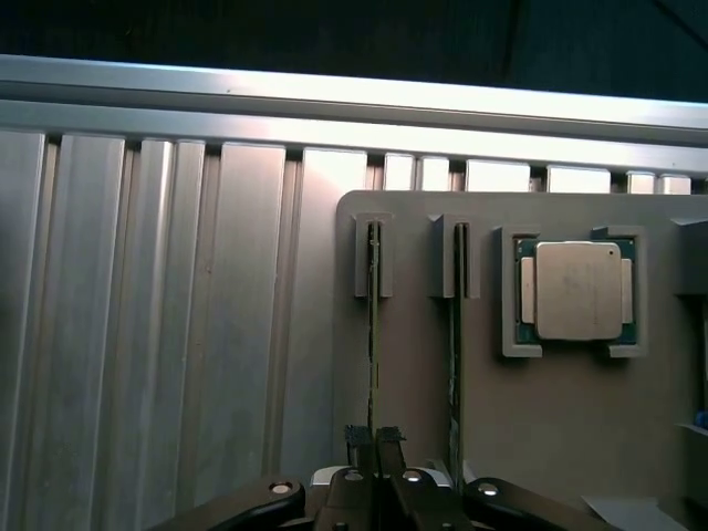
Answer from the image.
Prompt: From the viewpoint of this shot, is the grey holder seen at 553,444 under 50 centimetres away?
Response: Yes.

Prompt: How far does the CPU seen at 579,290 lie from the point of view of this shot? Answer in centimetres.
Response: About 18.8 centimetres.

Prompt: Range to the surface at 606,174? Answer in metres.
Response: About 0.213 metres.

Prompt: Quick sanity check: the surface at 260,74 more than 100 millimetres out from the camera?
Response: Yes.

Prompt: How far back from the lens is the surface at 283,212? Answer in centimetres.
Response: About 21.2 centimetres.

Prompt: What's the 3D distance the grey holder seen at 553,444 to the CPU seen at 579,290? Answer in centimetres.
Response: About 7.2 centimetres.

